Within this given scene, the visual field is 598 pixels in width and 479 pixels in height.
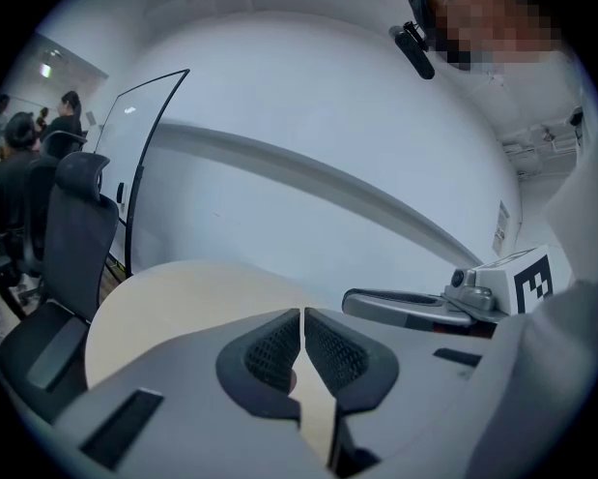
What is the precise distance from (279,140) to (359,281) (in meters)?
1.05

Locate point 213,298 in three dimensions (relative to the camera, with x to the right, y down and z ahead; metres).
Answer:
(-0.356, 0.244, 0.533)

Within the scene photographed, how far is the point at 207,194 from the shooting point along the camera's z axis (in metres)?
0.93

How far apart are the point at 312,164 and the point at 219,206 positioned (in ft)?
2.24

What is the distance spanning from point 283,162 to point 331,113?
42.5cm

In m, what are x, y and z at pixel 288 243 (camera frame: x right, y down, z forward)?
(-0.070, 0.026, 0.958)

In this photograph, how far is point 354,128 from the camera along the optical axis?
708 mm

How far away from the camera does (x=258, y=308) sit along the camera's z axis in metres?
0.59

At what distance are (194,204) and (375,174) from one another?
123.8 centimetres

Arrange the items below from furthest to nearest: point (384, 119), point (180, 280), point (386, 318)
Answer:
point (384, 119), point (180, 280), point (386, 318)

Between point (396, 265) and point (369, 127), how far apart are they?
0.96 metres

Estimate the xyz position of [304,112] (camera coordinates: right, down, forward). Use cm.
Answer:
(3.0, -75.1, 70.2)

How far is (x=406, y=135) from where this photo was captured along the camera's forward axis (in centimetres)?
69.8

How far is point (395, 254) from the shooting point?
0.94m

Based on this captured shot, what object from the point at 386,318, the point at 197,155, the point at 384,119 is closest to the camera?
the point at 386,318

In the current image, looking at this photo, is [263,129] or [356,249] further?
[356,249]

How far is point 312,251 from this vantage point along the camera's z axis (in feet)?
3.15

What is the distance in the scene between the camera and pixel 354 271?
38.23 inches

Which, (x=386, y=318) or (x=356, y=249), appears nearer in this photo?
(x=386, y=318)

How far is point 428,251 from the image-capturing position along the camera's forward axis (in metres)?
0.92

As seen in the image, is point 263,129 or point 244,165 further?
point 244,165

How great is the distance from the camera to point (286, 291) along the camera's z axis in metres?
0.82

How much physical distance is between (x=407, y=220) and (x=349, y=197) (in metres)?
0.47
